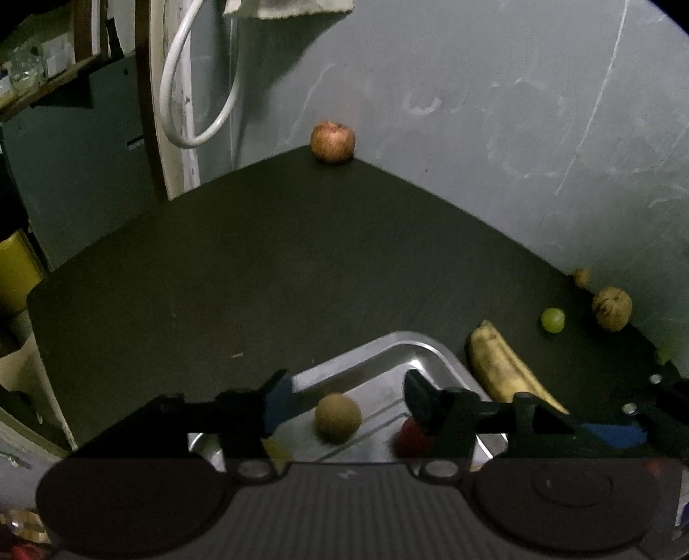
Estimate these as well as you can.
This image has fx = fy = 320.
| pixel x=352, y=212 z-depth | 0.352 meters |
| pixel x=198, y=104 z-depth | 0.491 meters |
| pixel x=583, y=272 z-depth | 0.320 meters |
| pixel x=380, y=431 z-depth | 0.196 meters |
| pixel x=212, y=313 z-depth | 0.236 meters |
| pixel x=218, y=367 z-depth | 0.208 meters |
